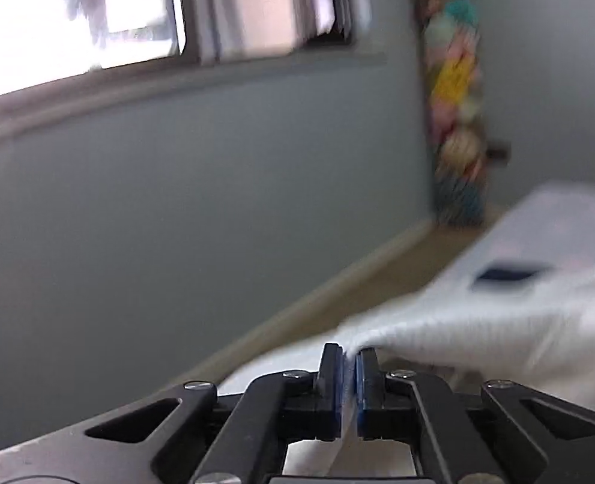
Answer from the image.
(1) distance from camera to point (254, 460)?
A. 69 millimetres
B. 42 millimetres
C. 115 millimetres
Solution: A
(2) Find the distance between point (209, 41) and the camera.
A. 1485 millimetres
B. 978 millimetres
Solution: A
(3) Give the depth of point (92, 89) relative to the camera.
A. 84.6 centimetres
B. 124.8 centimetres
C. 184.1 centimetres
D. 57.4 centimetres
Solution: B
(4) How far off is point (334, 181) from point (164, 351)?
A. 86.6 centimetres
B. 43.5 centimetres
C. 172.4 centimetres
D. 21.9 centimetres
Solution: A
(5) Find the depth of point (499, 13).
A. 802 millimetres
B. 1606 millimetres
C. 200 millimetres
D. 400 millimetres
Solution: B
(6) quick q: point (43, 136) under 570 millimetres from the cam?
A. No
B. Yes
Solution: A
